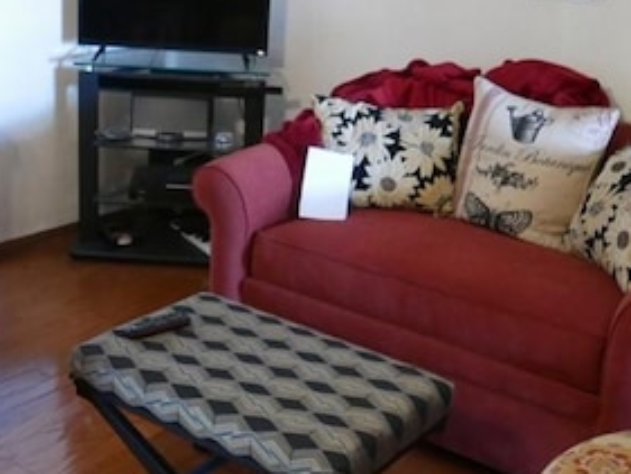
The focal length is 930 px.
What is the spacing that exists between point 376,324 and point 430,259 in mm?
238

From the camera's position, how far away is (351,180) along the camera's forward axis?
9.77 feet

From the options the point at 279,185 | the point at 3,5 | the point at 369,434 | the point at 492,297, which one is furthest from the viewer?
the point at 3,5

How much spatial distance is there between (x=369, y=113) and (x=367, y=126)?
0.18ft

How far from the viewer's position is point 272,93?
374 cm

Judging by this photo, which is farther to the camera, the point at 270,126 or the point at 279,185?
the point at 270,126

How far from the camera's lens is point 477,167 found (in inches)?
115

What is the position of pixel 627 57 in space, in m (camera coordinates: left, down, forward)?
(-1.03, -0.59, 3.07)

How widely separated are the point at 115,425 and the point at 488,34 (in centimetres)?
200

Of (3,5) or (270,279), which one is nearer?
(270,279)

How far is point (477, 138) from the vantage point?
9.69 ft

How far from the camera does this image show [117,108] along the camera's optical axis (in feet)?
13.1

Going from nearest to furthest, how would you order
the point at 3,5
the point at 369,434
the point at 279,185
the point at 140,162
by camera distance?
the point at 369,434, the point at 279,185, the point at 3,5, the point at 140,162

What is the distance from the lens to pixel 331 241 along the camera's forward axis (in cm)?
275

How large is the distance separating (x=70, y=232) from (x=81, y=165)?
42 cm

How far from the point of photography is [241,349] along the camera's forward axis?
7.09 feet

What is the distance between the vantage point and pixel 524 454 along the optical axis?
242cm

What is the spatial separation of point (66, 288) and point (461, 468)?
166 cm

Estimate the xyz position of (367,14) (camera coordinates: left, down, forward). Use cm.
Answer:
(-20, -88, 363)

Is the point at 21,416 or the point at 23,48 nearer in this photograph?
the point at 21,416

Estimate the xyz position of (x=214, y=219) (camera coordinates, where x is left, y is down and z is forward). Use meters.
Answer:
(0.31, -0.06, 2.83)

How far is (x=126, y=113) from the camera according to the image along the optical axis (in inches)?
158

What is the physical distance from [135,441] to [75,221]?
2128mm
